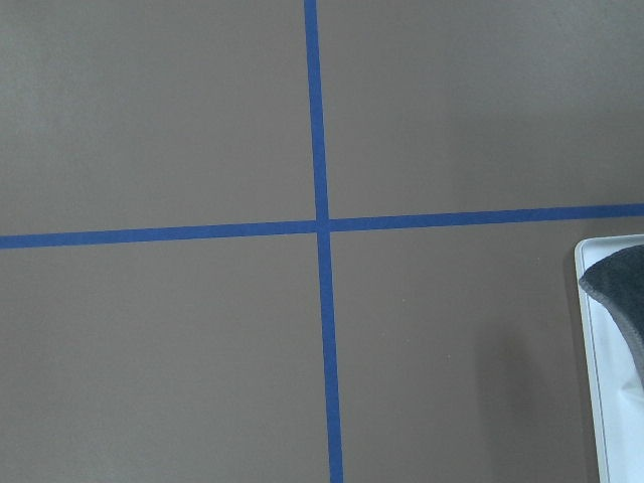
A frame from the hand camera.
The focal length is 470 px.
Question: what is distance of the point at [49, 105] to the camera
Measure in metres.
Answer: The camera is 0.366 metres from the point at [49, 105].

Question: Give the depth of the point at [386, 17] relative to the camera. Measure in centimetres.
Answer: That's 37.8 centimetres.

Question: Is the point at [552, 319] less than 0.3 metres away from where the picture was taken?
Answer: nope

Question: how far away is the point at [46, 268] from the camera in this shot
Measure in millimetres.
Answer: Roughly 357 millimetres from the viewpoint.

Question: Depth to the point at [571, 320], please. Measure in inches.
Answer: The point at [571, 320] sits about 14.4 inches away.

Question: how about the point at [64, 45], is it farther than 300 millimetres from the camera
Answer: yep

